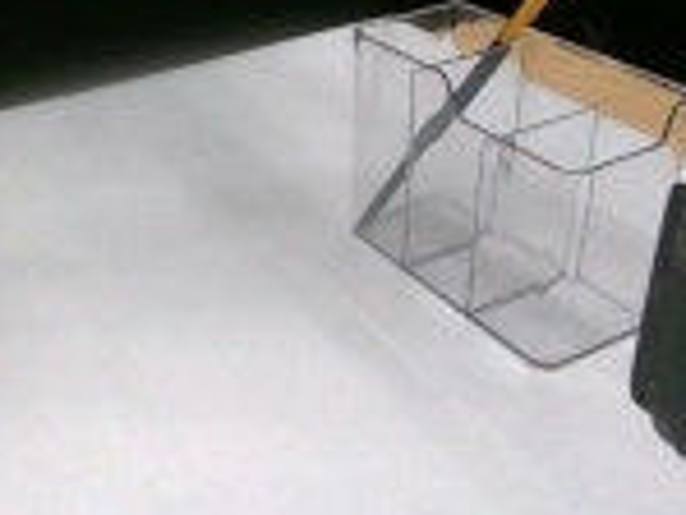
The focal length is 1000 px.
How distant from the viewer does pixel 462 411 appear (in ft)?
1.260

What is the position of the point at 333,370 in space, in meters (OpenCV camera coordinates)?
(-0.005, 0.044, 0.399)

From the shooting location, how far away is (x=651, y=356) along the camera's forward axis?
3.85 inches

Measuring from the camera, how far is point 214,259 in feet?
1.517

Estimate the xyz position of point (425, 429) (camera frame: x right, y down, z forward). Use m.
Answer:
(0.028, 0.061, 0.374)

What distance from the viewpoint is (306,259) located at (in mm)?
465

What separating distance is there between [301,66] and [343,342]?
0.289 metres

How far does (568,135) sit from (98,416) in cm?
21.2

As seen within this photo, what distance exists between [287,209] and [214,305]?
8.9cm

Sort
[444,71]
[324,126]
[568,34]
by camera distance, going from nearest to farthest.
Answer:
[444,71] < [324,126] < [568,34]

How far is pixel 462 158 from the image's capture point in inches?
15.68

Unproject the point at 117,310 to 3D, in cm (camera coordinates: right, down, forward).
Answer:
(-9.8, 2.3, 42.8)

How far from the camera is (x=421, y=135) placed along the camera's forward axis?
1.359 ft

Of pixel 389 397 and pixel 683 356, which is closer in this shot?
pixel 683 356

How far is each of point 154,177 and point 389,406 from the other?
0.691ft

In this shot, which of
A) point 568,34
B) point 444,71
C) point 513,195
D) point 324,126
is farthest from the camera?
point 568,34

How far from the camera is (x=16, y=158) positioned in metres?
0.545

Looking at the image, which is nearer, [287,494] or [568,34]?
[287,494]

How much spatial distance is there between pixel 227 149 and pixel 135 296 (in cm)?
14.6

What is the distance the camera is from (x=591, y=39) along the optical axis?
5.699ft

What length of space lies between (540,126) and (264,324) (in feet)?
0.448

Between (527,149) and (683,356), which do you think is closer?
(683,356)

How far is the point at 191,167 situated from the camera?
536 mm
